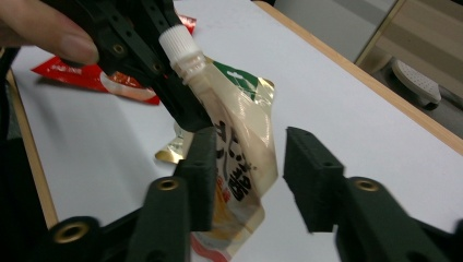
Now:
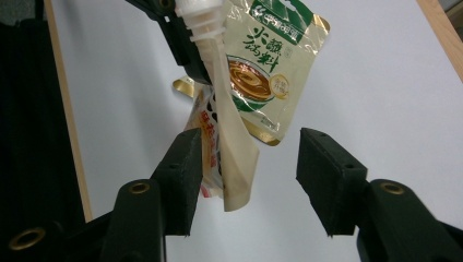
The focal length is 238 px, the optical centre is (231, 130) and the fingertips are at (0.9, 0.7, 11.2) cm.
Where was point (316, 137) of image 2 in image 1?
[300, 135]
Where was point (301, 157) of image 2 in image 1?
[287, 156]
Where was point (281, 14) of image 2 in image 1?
[232, 83]
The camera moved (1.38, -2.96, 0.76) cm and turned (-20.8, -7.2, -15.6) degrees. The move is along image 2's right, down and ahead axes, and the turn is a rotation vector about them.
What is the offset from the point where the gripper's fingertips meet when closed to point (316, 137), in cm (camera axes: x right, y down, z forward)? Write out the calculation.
Match in image 1: (300, 135)
Lens distortion: small
With the camera's turn undone = (300, 135) rotated by (20.8, 7.2, 15.6) degrees = (346, 70)
Parallax in y = 70 - 137 = -67 px
Pixels from centre = 70 - 130 = -60 px
Depth = (focal length * move down - pixels from centre * move ahead) / parallax = (238 * (-2.96) - (-60) * 0.76) / (-67) = (-704.48 - (-45.6)) / (-67) = -658.88 / (-67) = 9.8 cm
Right of the camera = (x - centre x) * depth / focal length = (316 - 231) * 9.8 / 238 = 3.5 cm
Down from the camera = (y - centre y) * depth / focal length = (137 - 130) * 9.8 / 238 = 0.3 cm
Offset = (right, down, depth) - fingertips = (3.5, 0.3, 9.8) - (0.9, 0.7, 11.2) = (2.6, -0.4, -1.4) cm
Between the fingers? maybe
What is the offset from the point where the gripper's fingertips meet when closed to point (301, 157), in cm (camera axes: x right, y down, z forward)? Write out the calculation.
Match in image 1: (287, 156)
Lens distortion: small
With the camera's turn undone = (287, 156) rotated by (20.8, 7.2, 15.6) degrees = (323, 88)
Parallax in y = 88 - 157 = -69 px
Pixels from centre = 88 - 130 = -42 px
Depth = (focal length * move down - pixels from centre * move ahead) / parallax = (238 * (-2.96) - (-42) * 0.76) / (-69) = (-704.48 - (-31.92)) / (-69) = -672.56 / (-69) = 9.7 cm
Right of the camera = (x - centre x) * depth / focal length = (301 - 231) * 9.7 / 238 = 2.9 cm
Down from the camera = (y - centre y) * depth / focal length = (157 - 130) * 9.7 / 238 = 1.1 cm
Offset = (right, down, depth) - fingertips = (2.9, 1.1, 9.7) - (0.9, 0.7, 11.2) = (2.0, 0.4, -1.5) cm
Between the fingers? maybe
